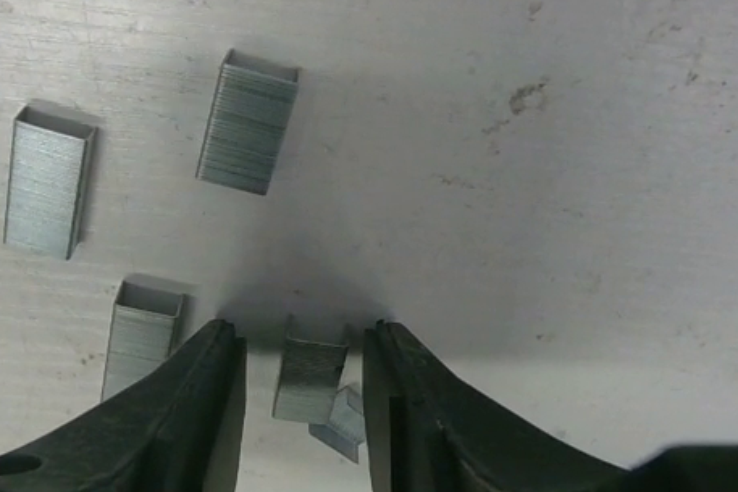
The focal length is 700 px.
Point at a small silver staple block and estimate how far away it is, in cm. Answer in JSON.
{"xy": [52, 134], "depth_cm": 11.8}
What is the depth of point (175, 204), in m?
0.13
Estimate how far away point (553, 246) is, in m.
0.14
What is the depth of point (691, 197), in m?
0.13
